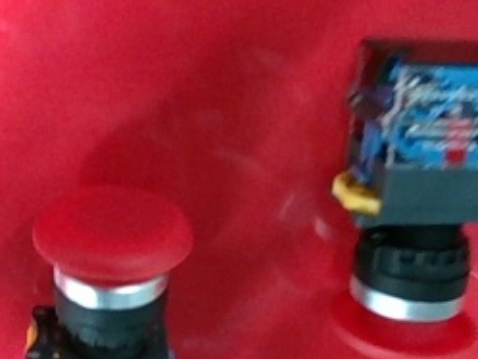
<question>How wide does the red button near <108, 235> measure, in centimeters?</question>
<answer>Maybe 3.7 cm.</answer>
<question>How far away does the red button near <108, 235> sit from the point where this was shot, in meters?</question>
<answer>0.173 m or so.</answer>
